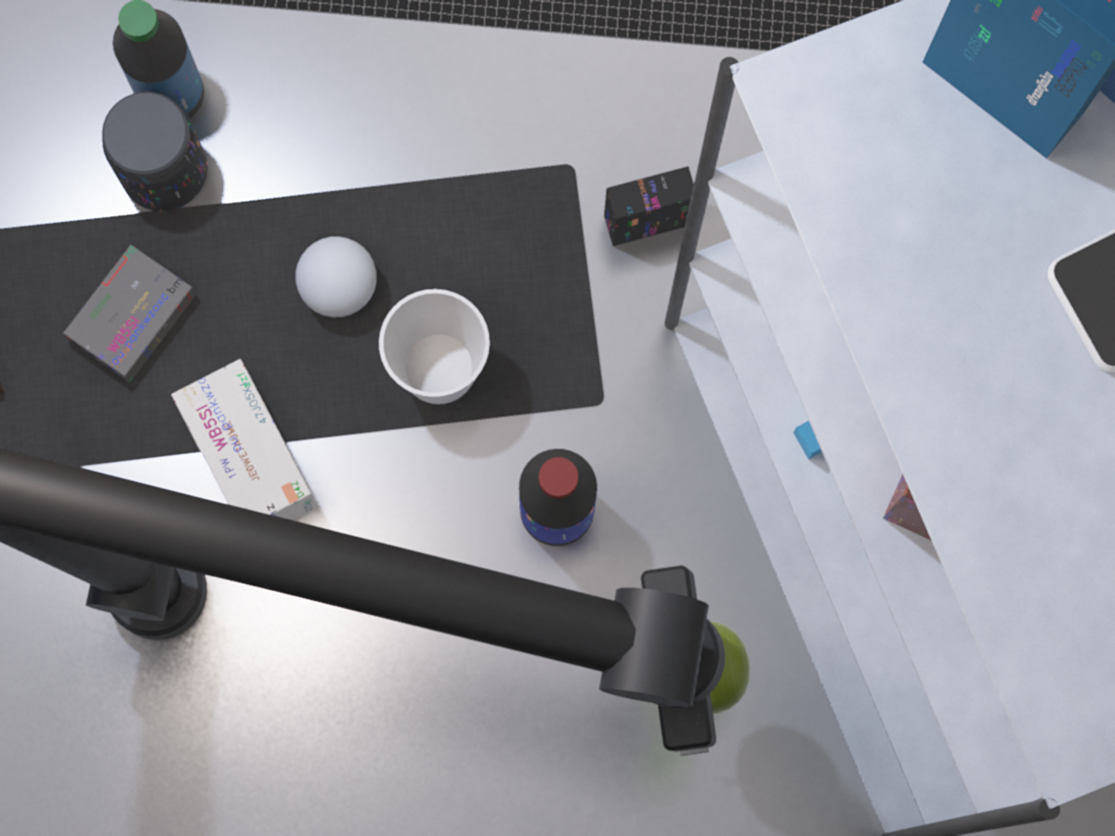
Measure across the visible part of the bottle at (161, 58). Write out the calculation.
Real span ≈ 5.5 cm
Endpoints: (125, 75), (187, 47)
Span in pixels = √((187 − 125)² + (75 − 47)²) = 68 px
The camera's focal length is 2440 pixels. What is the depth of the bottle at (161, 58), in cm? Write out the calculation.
Depth = focal length × real span ÷ span in pixels = 2440 × 5.5 ÷ 68 = 197.4 cm
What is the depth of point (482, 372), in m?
2.042
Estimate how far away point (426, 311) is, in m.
1.993
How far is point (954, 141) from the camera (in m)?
1.418
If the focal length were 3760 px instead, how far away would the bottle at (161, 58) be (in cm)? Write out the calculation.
Depth = focal length × real span ÷ span in pixels = 3760 × 5.5 ÷ 68 = 304.1 cm
